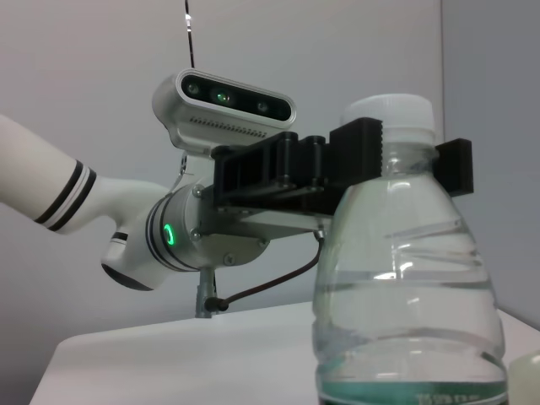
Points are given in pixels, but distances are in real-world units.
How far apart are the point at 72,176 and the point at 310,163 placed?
11.22 inches

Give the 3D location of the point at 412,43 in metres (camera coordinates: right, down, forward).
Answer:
(0.206, -0.242, 0.777)

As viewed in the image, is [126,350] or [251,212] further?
[126,350]

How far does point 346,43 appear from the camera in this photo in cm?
75.6

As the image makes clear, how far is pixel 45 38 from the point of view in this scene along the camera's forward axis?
2.176 feet

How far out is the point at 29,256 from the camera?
0.704 meters

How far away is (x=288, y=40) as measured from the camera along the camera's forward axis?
73.8cm

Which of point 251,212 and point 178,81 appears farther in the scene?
point 178,81

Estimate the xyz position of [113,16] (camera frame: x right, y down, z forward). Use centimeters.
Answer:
(-21.3, -24.6, 67.7)

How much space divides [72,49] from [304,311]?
0.477 metres

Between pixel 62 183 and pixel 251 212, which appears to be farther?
pixel 62 183

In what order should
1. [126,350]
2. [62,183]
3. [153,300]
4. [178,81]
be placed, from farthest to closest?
[153,300] > [126,350] > [62,183] > [178,81]

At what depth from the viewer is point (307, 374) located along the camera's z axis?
1.847 feet

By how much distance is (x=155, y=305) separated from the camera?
2.487ft

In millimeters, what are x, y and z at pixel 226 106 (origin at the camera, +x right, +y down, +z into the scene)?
(-29, -58, 302)

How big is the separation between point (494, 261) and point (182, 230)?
57.7 cm

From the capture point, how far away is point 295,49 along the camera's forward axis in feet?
2.434

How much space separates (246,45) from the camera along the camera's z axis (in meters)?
0.726

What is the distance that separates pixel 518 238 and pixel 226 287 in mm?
415

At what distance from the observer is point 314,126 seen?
2.515 feet

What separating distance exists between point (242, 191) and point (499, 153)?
59.8 centimetres

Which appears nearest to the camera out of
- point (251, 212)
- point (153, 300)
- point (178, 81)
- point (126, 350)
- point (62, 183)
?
point (251, 212)

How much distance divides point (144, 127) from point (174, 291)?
0.798 feet
